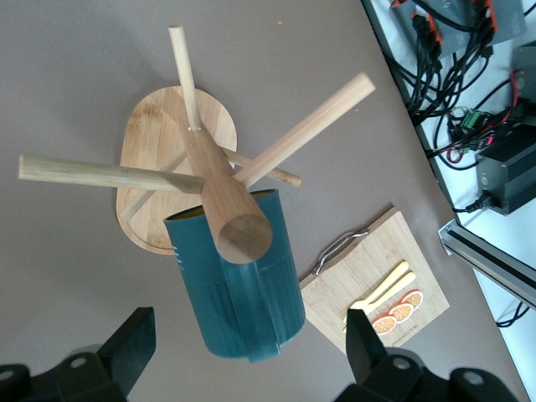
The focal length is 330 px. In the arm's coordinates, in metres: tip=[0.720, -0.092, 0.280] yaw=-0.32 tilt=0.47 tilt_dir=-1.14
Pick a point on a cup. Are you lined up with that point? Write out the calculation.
Cup: pixel (244, 293)
Where the gripper would land: (243, 309)
Error right in the image ≈ 0.002 m
Error up in the image ≈ 0.010 m
Image right, in the arm's axes = (cos(yaw), sin(yaw)) = (cos(-0.32), sin(-0.32)) = (0.949, -0.315)
Image up, in the arm's axes = (-sin(yaw), cos(yaw)) = (0.315, 0.949)
Move = error right * image right + error up * image up = 0.002 * (0.949, -0.315) + 0.010 * (0.315, 0.949) = (0.005, 0.009) m
Target = tip + move = (0.720, -0.092) + (0.005, 0.009) = (0.725, -0.083) m
Length of the move = sqrt(0.005^2 + 0.009^2) = 0.010 m
Lined up (within 0.02 m)? 0.010 < 0.02, so yes
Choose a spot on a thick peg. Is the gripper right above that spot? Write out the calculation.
Thick peg: pixel (230, 209)
Where the gripper would land: (243, 309)
Error right in the image ≈ -0.006 m
Error up in the image ≈ 0.068 m
Image right, in the arm's axes = (cos(yaw), sin(yaw)) = (cos(-0.32), sin(-0.32)) = (0.949, -0.315)
Image up, in the arm's axes = (-sin(yaw), cos(yaw)) = (0.315, 0.949)
Move = error right * image right + error up * image up = -0.006 * (0.949, -0.315) + 0.068 * (0.315, 0.949) = (0.016, 0.066) m
Target = tip + move = (0.720, -0.092) + (0.016, 0.066) = (0.736, -0.026) m
Length of the move = sqrt(0.016^2 + 0.066^2) = 0.068 m
Lined up (within 0.02 m)? 0.068 >= 0.02, so no
